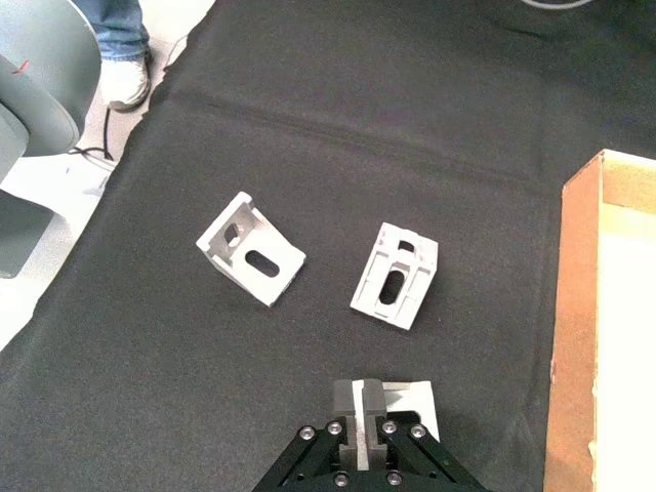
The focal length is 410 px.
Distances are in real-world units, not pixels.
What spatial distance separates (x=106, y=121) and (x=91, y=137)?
0.059 meters

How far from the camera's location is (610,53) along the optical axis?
0.299 m

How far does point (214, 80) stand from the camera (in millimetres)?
277

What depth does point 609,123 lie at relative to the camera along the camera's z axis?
0.907 ft

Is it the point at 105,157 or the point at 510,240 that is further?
the point at 105,157

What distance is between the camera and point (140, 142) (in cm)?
26.0

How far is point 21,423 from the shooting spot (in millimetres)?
198

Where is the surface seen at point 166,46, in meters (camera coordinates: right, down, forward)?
(-0.466, -0.582, 1.162)

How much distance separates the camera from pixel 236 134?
26.2 cm

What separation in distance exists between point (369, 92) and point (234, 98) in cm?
9.2

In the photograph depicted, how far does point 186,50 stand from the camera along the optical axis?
11.48 inches

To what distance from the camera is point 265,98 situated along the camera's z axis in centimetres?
27.3

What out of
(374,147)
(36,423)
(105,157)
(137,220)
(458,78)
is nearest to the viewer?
(36,423)

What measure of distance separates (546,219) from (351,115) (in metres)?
0.141

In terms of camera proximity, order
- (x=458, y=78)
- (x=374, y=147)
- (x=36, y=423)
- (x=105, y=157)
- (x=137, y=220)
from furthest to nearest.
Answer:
(x=105, y=157), (x=458, y=78), (x=374, y=147), (x=137, y=220), (x=36, y=423)

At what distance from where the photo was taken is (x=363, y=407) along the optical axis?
0.473 feet

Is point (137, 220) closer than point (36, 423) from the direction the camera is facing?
No

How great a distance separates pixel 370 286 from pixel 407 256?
0.027m

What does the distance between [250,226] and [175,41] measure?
46.80 inches

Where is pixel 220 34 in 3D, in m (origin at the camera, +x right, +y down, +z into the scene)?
(-0.078, -0.155, 0.292)

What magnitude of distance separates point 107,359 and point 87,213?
483 millimetres

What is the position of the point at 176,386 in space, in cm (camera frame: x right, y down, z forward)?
(-7.7, 7.2, 20.7)

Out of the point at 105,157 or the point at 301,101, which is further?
the point at 105,157
